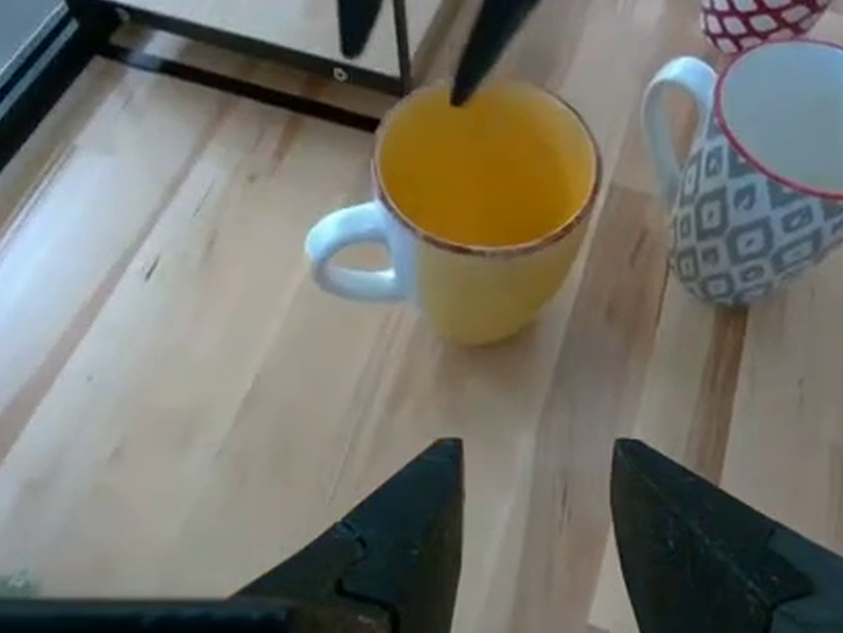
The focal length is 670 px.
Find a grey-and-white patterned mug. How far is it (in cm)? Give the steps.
Location: (804, 149)
Endpoints: (767, 45), (810, 265)
Span in pixels = √((810 − 767)² + (265 − 45)²) = 224 px
True span ≈ 9.6 cm
Depth = focal length × true span / span in pixels = 670 × 9.6 / 224 = 28.7 cm
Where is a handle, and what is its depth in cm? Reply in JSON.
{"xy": [685, 73], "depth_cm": 28.3}
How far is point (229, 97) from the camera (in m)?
0.389
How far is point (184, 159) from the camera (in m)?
0.369
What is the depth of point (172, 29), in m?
0.359
